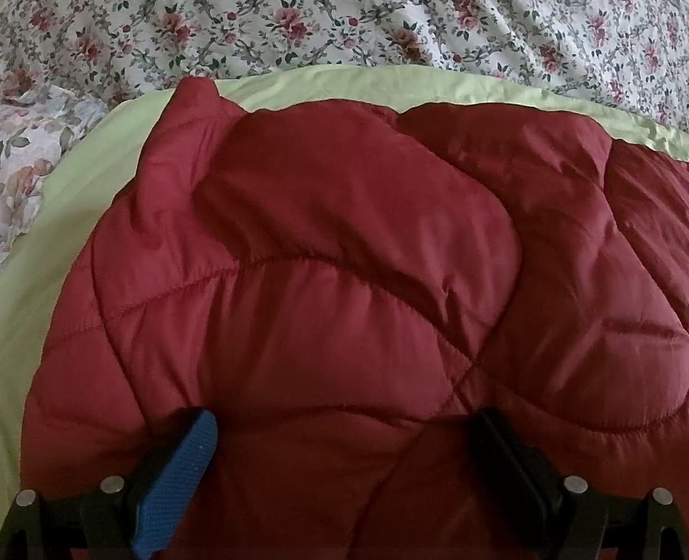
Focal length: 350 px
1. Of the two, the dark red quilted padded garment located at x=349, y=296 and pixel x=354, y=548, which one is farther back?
the dark red quilted padded garment located at x=349, y=296
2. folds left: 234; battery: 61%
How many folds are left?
234 folds
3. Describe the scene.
A dark red, quilted padded item lies on a pale green cloth, with floral-patterned fabric behind it. Two gripper fingers reach in from the bottom edge, the left one showing a blue pad. The red item fills most of the view.
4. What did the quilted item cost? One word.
Unknown
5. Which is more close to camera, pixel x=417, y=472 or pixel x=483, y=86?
pixel x=417, y=472
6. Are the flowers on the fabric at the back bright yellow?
No, they're mostly pink and red.
